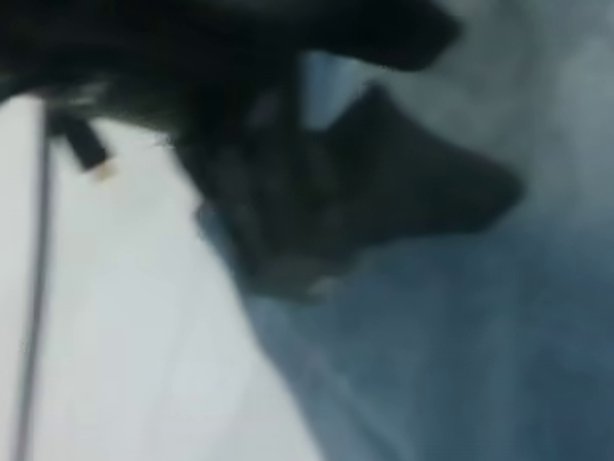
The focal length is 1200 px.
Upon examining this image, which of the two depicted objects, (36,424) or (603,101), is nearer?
(603,101)

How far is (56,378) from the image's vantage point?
22.54 inches

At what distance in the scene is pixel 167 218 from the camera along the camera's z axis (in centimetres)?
51.4

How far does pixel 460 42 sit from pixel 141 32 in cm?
12.2

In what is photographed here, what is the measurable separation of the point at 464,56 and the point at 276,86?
0.087m

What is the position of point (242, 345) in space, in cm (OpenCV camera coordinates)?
(-2.4, 4.3, 44.8)

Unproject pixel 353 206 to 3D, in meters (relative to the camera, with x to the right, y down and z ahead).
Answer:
(0.012, -0.006, 0.309)

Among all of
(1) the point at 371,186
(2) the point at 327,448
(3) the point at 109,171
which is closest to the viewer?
(1) the point at 371,186

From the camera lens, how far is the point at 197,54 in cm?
28.4

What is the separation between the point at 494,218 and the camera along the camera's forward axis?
32.9 cm

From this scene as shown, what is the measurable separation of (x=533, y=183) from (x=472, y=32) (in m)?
0.058

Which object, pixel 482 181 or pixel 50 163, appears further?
pixel 50 163

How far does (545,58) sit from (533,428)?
10.3 centimetres

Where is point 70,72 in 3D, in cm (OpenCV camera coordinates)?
(-5.4, -3.6, 27.5)

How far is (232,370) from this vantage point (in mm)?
452

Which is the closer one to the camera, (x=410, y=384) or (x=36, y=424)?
(x=410, y=384)

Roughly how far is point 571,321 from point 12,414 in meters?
0.371

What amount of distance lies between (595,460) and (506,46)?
122 millimetres

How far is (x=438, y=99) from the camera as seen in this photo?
1.205 ft

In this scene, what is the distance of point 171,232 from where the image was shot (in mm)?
509

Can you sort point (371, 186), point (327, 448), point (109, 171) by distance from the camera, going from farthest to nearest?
point (109, 171)
point (327, 448)
point (371, 186)

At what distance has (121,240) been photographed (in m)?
0.545

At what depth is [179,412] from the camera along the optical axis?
18.92 inches
